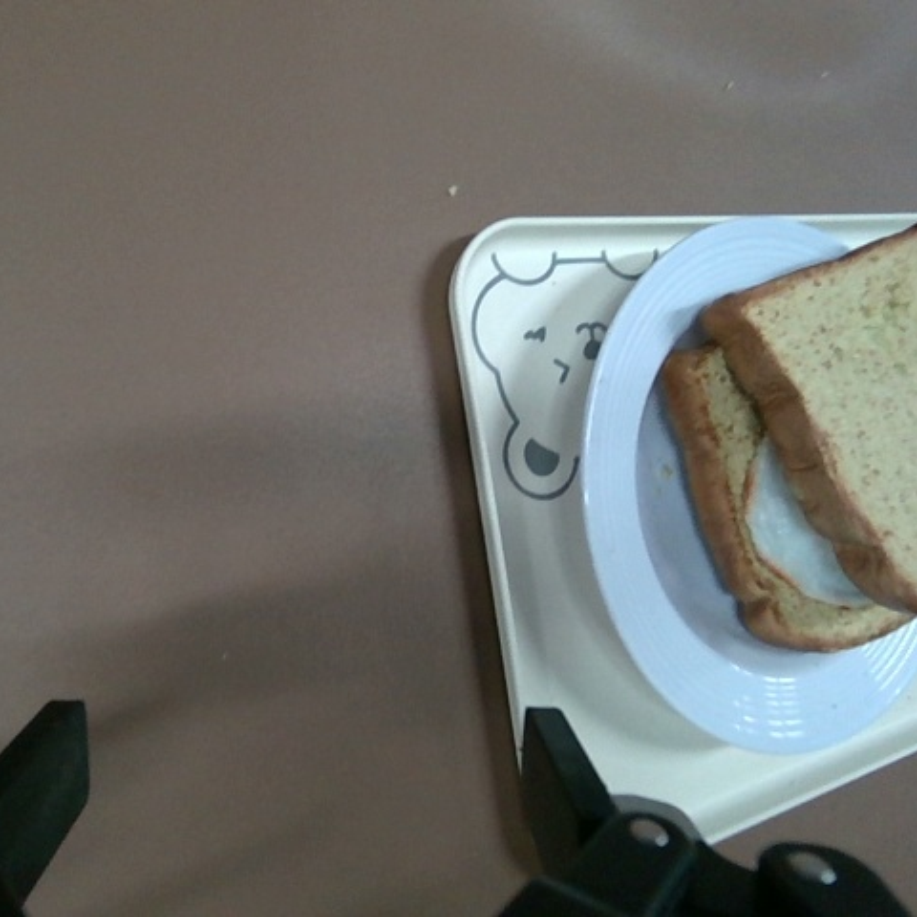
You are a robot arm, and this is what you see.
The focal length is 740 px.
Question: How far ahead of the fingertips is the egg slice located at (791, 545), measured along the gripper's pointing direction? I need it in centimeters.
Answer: 13.6 cm

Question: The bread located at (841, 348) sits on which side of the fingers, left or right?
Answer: Right

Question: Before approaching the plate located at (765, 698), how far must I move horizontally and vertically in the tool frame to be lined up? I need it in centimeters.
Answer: Right by 18.1 cm; down by 4.6 cm

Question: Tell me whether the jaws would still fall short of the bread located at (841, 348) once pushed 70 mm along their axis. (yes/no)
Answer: Yes

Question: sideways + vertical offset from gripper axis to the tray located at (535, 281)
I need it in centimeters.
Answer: Right by 8.5 cm; up by 12.6 cm

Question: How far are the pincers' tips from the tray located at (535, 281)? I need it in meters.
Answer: 0.216 m

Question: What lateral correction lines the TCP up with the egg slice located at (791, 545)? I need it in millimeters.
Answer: Right by 187 mm

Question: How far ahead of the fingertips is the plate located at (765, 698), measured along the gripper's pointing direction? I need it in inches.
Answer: 5.4 in

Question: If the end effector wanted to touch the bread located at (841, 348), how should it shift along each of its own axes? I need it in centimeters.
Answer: Right by 19.5 cm; up by 9.7 cm; forward by 12.4 cm

